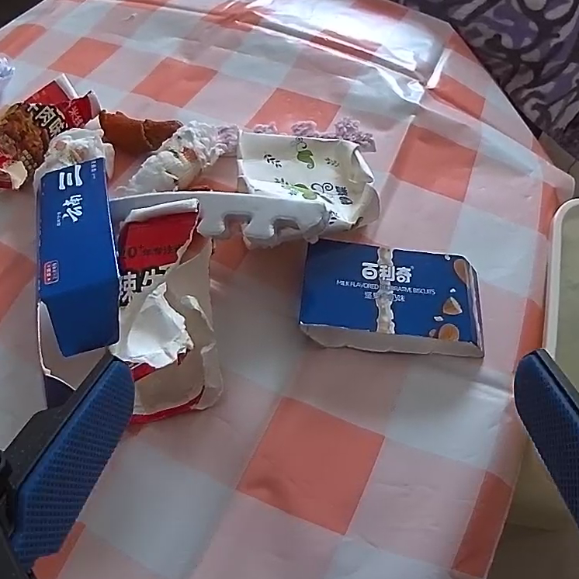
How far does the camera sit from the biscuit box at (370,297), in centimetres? Roughly 24.9 centimetres from the viewpoint.
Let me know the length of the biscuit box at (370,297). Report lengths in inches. 3.8 inches, roughly.
